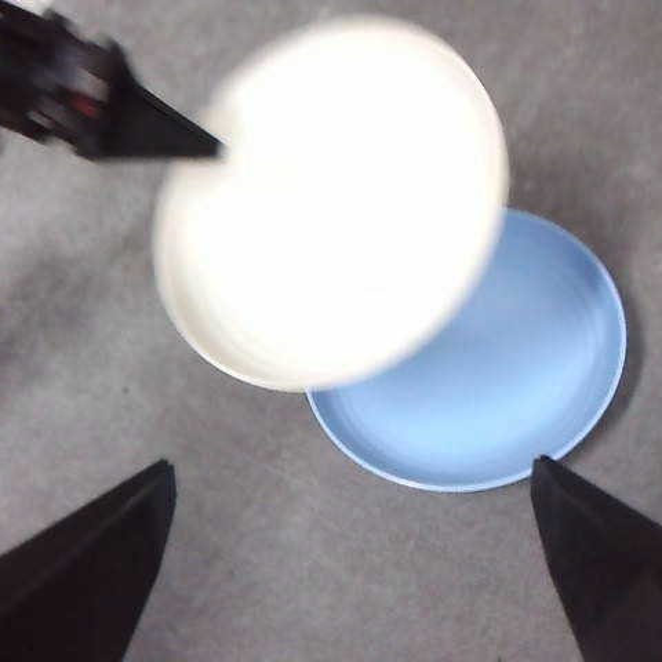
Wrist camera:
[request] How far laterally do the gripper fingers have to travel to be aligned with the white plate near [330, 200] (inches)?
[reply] Roughly 0.5 in to the left.
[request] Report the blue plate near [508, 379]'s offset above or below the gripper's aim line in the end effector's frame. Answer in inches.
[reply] It's 3.8 in down in the gripper's frame.
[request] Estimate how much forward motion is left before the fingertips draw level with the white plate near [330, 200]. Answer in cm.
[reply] Still 23.8 cm.
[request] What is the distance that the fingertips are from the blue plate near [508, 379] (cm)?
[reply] I'd put it at 28.1 cm.
